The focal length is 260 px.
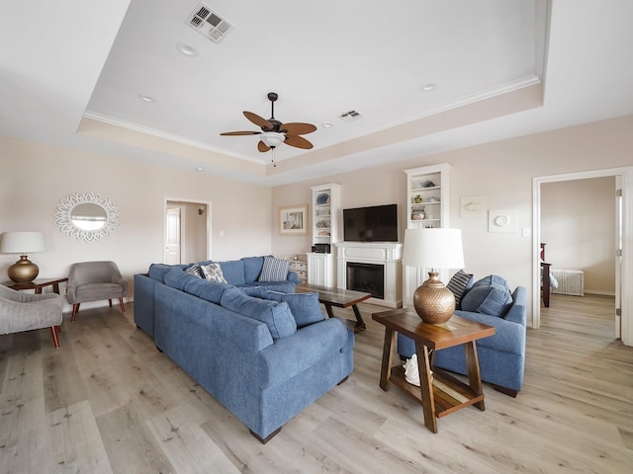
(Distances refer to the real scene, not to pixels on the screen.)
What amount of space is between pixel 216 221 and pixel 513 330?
217 inches

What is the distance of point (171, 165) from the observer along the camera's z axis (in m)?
4.94

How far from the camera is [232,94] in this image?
308cm

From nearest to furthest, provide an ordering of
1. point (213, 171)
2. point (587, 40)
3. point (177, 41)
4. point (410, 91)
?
point (587, 40) → point (177, 41) → point (410, 91) → point (213, 171)

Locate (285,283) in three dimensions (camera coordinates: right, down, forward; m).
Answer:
(-0.54, 0.81, 4.50)

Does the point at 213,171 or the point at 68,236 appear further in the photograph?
the point at 213,171

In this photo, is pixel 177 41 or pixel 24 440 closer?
pixel 24 440

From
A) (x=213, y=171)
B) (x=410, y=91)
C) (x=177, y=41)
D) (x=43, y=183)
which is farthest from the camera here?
(x=213, y=171)

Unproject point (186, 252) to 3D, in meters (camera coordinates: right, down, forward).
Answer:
(-3.50, 0.41, 7.05)

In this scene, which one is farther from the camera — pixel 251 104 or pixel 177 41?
pixel 251 104

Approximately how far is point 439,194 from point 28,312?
5377 millimetres

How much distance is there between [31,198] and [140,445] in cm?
419

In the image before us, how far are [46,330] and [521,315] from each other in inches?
210

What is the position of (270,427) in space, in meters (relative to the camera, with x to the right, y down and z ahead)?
(-0.27, 1.13, 1.55)

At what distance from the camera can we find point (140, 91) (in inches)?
118

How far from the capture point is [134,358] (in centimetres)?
257

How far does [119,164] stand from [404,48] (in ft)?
15.5

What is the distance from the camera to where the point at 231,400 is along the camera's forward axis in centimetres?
172

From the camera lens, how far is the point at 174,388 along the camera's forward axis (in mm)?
2098

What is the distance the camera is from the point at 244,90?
118 inches

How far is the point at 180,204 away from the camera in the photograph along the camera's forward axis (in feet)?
22.7

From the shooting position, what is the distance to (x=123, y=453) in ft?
4.83

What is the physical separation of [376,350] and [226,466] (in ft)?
5.82
